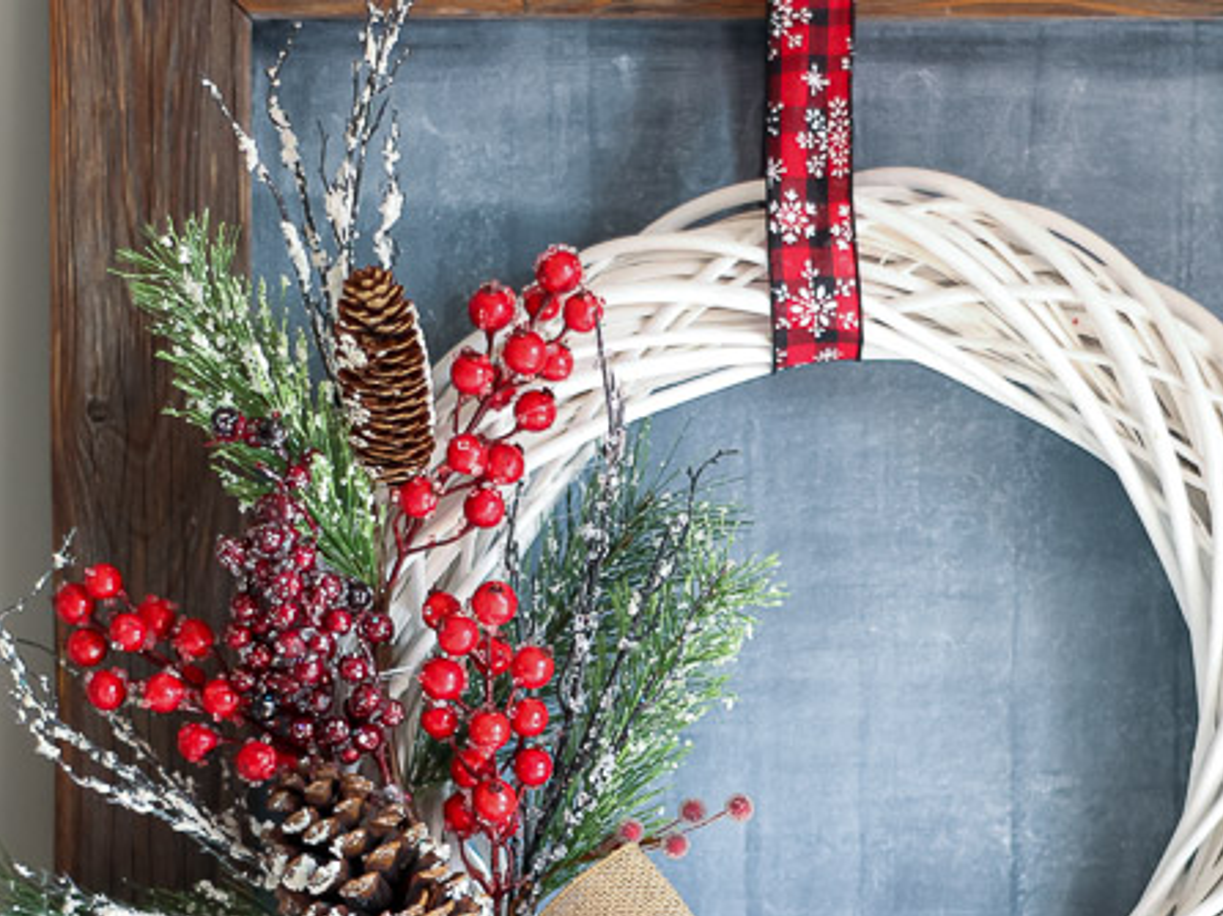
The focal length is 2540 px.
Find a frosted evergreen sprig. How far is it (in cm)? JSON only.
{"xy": [634, 645], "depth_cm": 104.7}
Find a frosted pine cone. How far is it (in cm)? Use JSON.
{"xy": [371, 898], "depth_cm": 98.8}
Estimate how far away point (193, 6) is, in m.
1.143
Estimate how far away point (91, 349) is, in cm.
114.8
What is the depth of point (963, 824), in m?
1.179
